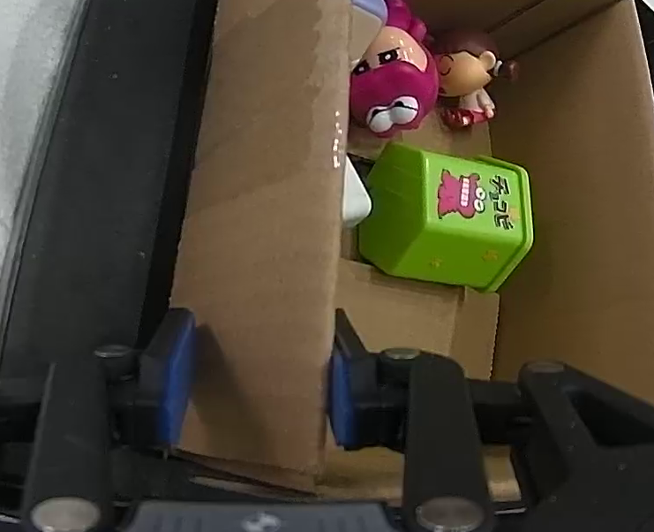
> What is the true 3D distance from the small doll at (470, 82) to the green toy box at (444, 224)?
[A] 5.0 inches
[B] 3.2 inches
B
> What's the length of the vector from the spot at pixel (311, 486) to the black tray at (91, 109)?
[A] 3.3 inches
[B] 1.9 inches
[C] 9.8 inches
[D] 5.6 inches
D
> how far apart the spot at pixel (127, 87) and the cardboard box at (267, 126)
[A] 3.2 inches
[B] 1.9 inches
A
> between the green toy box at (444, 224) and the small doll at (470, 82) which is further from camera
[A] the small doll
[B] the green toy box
A
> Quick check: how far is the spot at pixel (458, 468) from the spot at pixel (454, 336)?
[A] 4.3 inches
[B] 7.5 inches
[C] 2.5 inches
B
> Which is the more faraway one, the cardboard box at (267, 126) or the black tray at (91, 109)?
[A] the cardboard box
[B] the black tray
B
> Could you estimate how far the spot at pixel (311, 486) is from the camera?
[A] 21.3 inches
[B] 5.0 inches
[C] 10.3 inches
B
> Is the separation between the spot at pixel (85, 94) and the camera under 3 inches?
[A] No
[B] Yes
A
